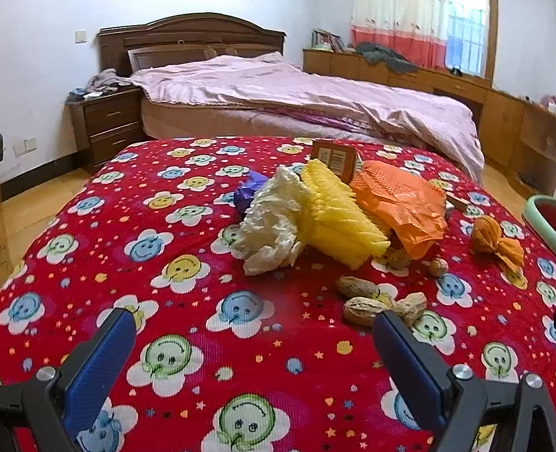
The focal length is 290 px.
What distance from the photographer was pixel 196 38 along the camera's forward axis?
80.68 inches

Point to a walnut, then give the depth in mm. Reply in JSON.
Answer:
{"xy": [439, 267], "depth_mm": 198}

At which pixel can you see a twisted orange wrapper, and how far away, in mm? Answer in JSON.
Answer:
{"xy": [495, 242], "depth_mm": 223}

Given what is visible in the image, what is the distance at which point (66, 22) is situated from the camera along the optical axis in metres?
1.18

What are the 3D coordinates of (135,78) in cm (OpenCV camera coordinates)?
(-93.6, -99.8, 160.8)

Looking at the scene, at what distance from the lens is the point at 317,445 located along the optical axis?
0.10m

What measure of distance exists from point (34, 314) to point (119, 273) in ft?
0.24

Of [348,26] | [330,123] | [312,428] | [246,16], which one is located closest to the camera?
[312,428]

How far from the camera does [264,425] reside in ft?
0.37

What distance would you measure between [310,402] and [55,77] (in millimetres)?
2170

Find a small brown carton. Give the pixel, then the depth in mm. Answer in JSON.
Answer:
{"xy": [334, 159], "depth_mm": 267}

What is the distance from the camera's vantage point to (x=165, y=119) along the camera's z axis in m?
1.52

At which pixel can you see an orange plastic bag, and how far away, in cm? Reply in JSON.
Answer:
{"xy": [407, 209], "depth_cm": 21.6}

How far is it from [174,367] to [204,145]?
36.2cm

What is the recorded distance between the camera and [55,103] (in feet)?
4.60

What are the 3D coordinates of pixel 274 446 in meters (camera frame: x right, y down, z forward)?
(0.000, 0.099, 0.104)

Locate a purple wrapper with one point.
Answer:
(248, 194)

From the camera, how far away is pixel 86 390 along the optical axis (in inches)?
2.42

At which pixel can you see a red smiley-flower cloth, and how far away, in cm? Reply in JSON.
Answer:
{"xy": [212, 342], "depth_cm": 15.0}

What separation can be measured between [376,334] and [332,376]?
0.05 m

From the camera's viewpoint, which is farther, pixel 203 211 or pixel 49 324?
pixel 203 211

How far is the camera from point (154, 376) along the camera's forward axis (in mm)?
127

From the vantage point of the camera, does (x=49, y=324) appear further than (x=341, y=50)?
No
